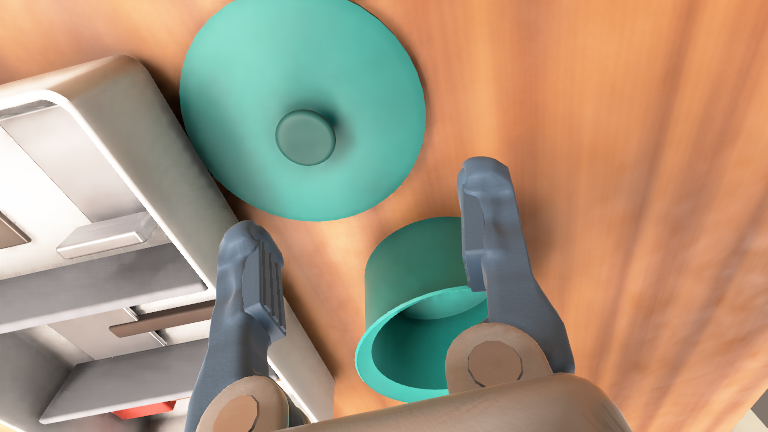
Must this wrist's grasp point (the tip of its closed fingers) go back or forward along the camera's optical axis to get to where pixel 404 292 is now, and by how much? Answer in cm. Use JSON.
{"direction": "forward", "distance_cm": 4.8}

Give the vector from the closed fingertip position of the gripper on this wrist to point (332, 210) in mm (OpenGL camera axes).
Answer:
(-21, 3, -65)

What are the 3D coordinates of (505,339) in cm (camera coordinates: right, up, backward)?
(2.3, -2.3, -6.5)

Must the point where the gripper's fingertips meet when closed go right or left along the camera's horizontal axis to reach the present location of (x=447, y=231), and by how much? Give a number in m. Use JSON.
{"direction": "right", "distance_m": 0.043}

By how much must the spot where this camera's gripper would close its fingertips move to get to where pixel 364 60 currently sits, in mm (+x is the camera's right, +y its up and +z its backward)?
(-1, 64, -20)

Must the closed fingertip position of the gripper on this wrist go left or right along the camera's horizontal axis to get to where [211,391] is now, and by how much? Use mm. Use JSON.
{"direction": "left", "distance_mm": 31}

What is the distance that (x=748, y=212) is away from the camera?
0.224 meters

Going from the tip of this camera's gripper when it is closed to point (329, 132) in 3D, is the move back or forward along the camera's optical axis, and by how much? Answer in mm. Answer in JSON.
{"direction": "forward", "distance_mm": 25}

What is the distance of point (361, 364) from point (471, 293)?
9.8 cm

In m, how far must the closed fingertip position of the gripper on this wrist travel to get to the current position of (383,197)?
0.065

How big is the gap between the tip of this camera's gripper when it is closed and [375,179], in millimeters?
58

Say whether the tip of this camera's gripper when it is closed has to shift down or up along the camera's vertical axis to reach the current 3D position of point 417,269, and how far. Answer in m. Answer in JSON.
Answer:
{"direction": "down", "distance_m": 0.028}

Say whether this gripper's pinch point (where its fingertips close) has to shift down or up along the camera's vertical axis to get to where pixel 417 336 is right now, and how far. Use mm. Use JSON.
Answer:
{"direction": "down", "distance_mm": 87}

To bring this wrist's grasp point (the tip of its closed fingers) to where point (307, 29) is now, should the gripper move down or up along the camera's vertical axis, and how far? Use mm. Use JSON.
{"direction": "up", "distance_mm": 72}

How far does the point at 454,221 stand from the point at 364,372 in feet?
0.326

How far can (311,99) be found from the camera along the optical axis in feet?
0.496

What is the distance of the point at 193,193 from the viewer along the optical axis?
0.514 ft

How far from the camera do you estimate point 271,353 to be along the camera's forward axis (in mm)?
198

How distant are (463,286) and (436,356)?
106 mm

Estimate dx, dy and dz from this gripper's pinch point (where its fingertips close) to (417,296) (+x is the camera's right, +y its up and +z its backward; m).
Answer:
(0.023, -0.039, -0.042)
